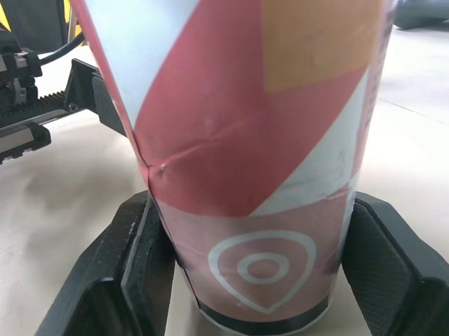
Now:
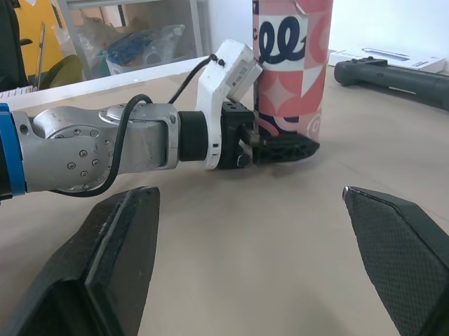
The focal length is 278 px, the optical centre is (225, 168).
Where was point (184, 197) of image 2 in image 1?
hidden
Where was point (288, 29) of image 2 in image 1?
out of view
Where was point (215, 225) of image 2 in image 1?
hidden
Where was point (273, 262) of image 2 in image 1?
hidden
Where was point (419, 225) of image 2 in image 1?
on the gripper
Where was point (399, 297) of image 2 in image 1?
on the gripper
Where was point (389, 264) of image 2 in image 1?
on the gripper
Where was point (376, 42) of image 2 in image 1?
out of view
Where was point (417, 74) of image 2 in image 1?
out of view
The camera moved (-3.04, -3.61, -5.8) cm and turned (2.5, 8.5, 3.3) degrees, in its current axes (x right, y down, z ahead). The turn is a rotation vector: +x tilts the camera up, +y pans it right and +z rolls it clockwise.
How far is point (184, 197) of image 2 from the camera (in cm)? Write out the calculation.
In image 1: hidden, so can't triangulate
Depth ≈ 27.1 cm
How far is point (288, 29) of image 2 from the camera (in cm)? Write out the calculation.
In image 1: out of view, so can't triangulate
Depth ≈ 23.2 cm
